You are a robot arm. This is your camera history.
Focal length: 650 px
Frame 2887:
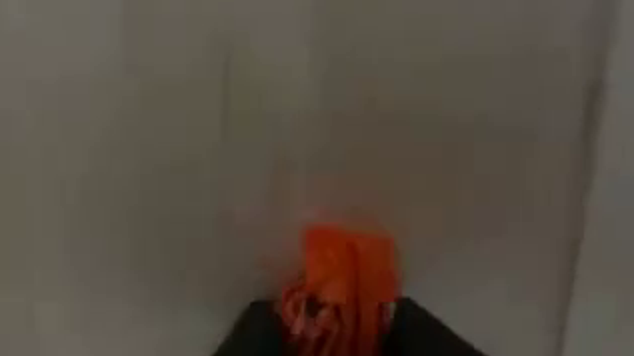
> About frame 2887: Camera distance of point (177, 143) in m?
0.096
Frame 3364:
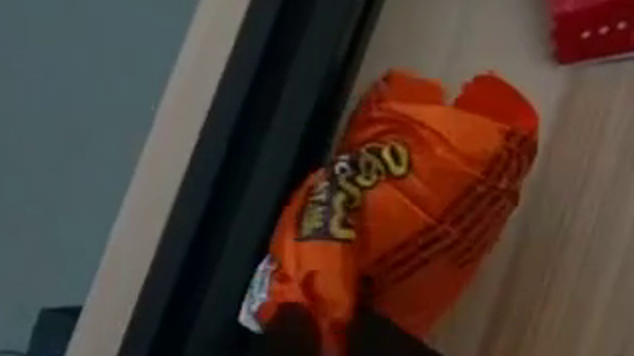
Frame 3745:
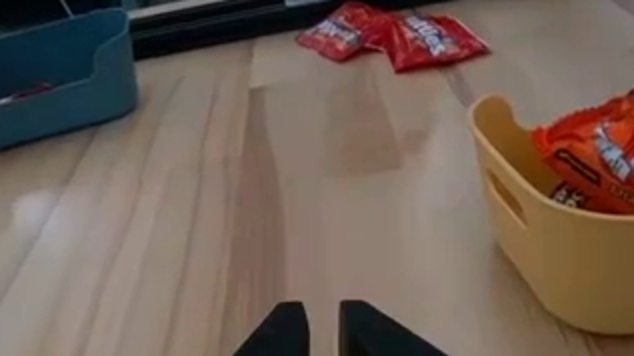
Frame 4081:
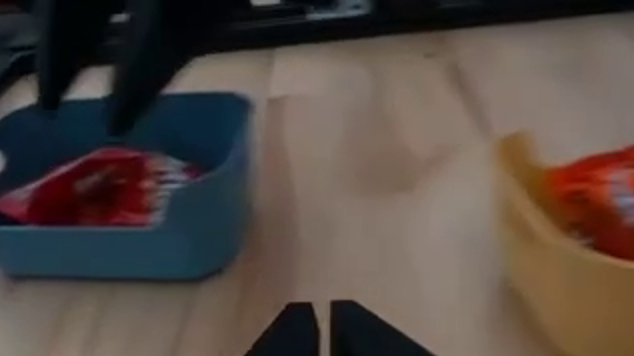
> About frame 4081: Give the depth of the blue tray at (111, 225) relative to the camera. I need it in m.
0.312
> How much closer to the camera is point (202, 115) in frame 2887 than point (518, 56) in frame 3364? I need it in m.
0.032
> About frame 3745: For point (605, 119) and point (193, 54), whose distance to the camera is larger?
point (193, 54)
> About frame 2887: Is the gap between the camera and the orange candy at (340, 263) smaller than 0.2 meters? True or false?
true
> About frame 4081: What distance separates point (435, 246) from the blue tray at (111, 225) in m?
0.159
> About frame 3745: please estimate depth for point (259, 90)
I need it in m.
0.483
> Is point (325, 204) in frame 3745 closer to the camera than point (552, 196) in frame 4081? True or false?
false
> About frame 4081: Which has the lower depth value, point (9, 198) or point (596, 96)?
point (9, 198)
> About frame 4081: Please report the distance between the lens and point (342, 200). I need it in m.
0.362
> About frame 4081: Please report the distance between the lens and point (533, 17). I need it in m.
0.587
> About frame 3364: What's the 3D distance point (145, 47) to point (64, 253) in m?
0.389
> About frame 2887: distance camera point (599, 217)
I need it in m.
0.110
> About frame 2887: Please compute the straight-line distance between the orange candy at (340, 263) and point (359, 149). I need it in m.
0.018
